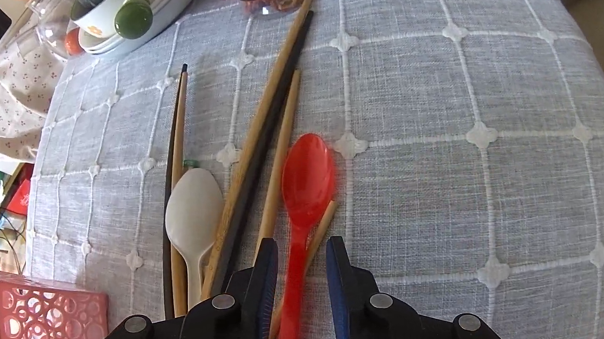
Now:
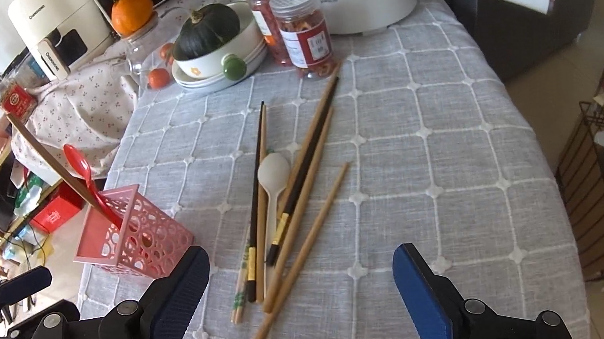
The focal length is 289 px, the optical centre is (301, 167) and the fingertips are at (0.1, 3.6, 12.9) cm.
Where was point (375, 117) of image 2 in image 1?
[383, 93]
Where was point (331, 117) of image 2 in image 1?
[298, 91]
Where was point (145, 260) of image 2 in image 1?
out of view
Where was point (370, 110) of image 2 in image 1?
[373, 78]
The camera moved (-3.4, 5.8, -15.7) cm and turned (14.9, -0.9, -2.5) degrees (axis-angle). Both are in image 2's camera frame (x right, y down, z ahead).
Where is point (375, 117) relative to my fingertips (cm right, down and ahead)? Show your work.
In image 1: (383, 93)
Lens distortion: small
Without the rotation = (383, 93) rotated by (-14.9, 0.9, 2.5) degrees = (387, 173)
Disparity in y = 173 - 117 = 56 px
Pixels from centre = 173 - 167 = 6 px
Depth = (focal length · move down - pixels from centre · move ahead) / disparity = (289 · 5.8 - 6 · (-15.7)) / 56 = (1676.2 - (-94.2)) / 56 = 1770.4 / 56 = 31.6 cm
Right of the camera ≈ 8.3 cm
Down from the camera ≈ -5.7 cm
Offset = (right, down, depth) - fingertips = (8.3, -5.7, 31.6) - (0.1, 3.6, 12.9) = (8.2, -9.3, 18.7) cm
Is that point where the fingertips would close? no
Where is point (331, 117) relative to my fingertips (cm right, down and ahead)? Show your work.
In image 1: (298, 91)
Lens distortion: small
Without the rotation = (298, 91) rotated by (-14.9, 0.9, 2.5) degrees = (304, 168)
Disparity in y = 168 - 117 = 51 px
Pixels from centre = 168 - 167 = 1 px
Depth = (focal length · move down - pixels from centre · move ahead) / disparity = (289 · 5.8 - 1 · (-15.7)) / 51 = (1676.2 - (-15.7)) / 51 = 1691.9 / 51 = 33.2 cm
Right of the camera = (x - centre x) · depth / focal length = (331 - 301) · 33.2 / 289 = 3.4 cm
Down from the camera = (y - centre y) · depth / focal length = (117 - 167) · 33.2 / 289 = -5.7 cm
Offset = (right, down, depth) - fingertips = (3.4, -5.7, 33.2) - (0.1, 3.6, 12.9) = (3.3, -9.3, 20.3) cm
Is that point where the fingertips would close? no
